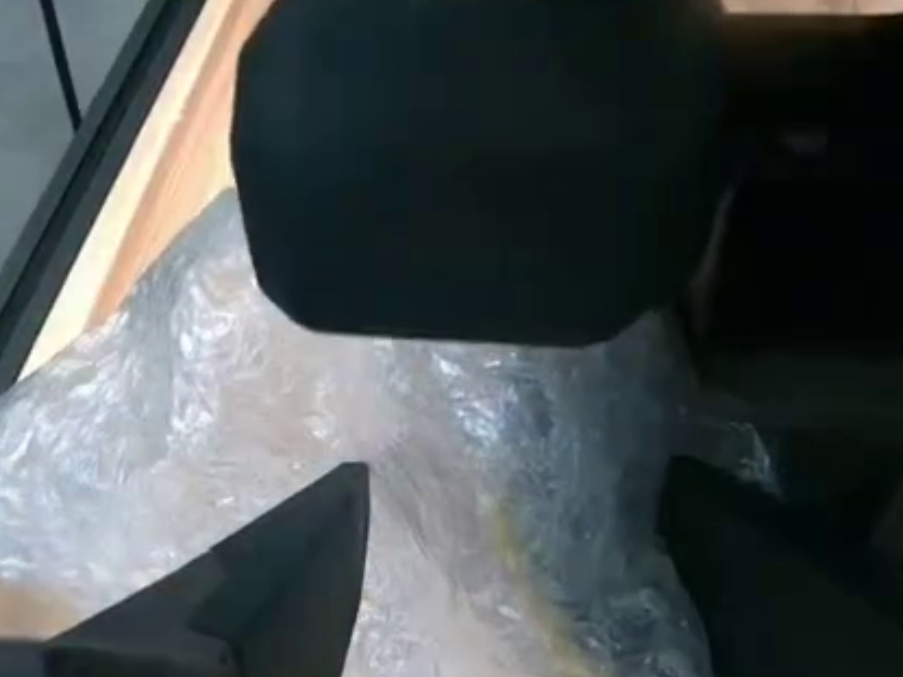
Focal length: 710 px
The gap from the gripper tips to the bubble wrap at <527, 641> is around 0.02 metres.
